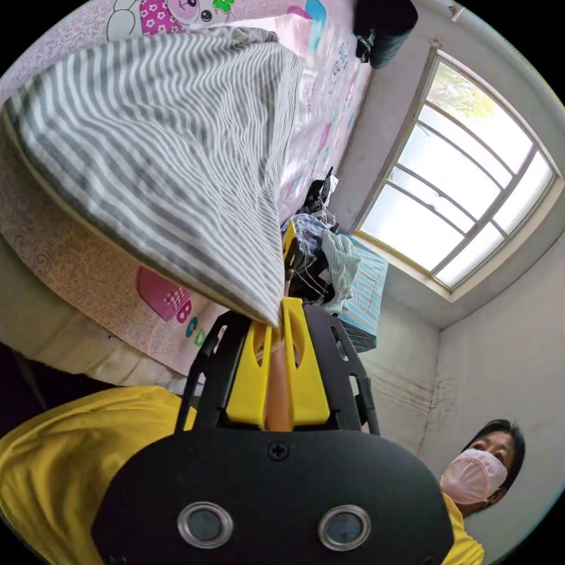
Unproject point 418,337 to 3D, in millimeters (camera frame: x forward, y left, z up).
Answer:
(2540, -2082, -774)

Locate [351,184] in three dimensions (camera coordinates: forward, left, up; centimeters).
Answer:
(201.6, -77.0, 110.0)

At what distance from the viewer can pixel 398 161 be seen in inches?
68.22

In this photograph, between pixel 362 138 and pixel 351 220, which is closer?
pixel 362 138

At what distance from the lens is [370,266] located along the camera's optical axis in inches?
87.24

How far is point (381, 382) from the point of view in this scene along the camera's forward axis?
206.6cm

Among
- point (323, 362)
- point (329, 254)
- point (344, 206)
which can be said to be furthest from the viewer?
point (344, 206)

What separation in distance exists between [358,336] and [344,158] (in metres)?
1.822

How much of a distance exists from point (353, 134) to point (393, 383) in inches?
112.63

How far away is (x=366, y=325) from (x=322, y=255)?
112.8 cm

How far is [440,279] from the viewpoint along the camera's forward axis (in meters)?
2.391

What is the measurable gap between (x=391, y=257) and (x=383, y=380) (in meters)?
1.607

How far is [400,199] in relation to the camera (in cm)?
202.9

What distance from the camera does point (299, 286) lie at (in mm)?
1055

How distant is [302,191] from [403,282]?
7.494 ft

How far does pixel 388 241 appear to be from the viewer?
2.486 m

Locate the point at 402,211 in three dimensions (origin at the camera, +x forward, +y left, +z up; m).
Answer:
(2.108, -1.470, 0.894)

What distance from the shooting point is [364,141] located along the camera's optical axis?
1637mm

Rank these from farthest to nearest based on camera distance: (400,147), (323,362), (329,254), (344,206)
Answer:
(344,206)
(400,147)
(329,254)
(323,362)

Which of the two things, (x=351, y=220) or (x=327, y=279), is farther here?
(x=351, y=220)

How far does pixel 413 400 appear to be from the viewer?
198.5 centimetres

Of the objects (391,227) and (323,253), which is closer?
(323,253)

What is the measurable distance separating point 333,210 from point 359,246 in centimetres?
54.7
